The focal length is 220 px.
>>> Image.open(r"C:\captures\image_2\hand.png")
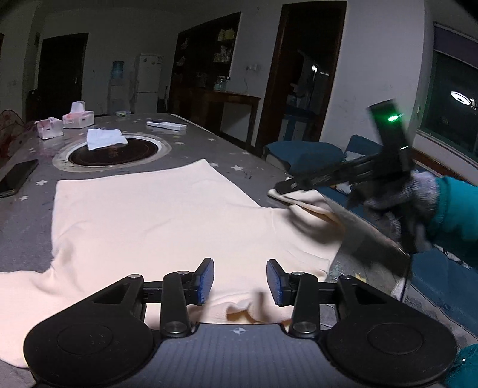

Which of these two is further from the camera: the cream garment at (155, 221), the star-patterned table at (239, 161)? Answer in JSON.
{"answer": "star-patterned table"}
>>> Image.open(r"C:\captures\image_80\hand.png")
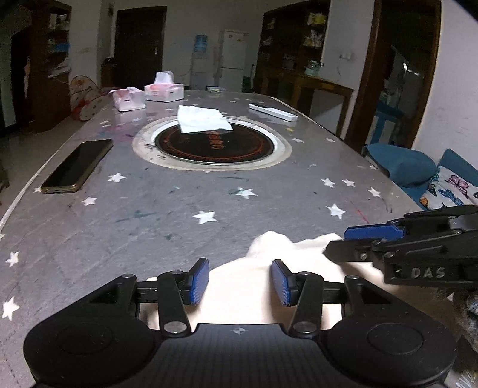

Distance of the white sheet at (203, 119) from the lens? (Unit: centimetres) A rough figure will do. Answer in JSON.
{"answer_cm": 49}
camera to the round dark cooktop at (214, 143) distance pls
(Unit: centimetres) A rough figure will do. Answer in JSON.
{"answer_cm": 40}
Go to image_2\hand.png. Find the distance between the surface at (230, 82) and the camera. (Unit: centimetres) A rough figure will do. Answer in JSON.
{"answer_cm": 269}
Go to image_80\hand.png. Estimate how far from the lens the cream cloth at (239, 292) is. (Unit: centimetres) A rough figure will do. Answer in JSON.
{"answer_cm": 14}
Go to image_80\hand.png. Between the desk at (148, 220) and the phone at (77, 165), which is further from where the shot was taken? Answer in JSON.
{"answer": "phone"}
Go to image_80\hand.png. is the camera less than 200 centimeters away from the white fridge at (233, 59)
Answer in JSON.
{"answer": false}
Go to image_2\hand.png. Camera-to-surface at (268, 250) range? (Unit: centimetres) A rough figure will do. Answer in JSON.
{"answer_cm": 24}
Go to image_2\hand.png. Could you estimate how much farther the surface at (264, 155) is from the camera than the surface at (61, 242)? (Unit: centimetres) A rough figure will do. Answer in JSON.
{"answer_cm": 121}
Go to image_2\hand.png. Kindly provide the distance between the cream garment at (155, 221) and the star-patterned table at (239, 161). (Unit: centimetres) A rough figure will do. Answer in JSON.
{"answer_cm": 29}
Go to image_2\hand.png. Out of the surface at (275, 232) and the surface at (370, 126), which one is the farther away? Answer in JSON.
{"answer": "surface at (370, 126)"}
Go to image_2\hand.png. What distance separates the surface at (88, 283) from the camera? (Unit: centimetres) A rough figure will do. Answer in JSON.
{"answer_cm": 15}
